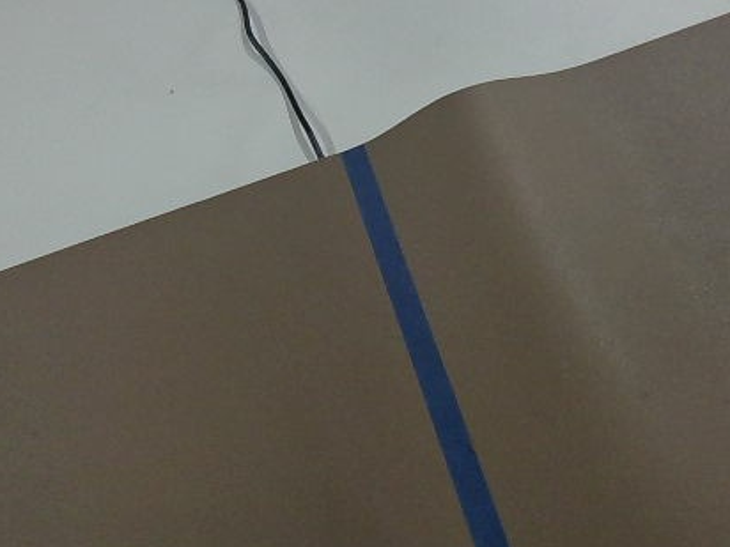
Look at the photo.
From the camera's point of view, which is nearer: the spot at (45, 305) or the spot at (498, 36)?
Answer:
the spot at (45, 305)
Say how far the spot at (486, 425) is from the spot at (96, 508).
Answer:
13.7 cm
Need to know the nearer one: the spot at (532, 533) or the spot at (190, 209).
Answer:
the spot at (532, 533)
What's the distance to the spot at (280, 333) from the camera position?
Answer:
30.3 cm
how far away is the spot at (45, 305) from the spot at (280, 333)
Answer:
10.0 cm
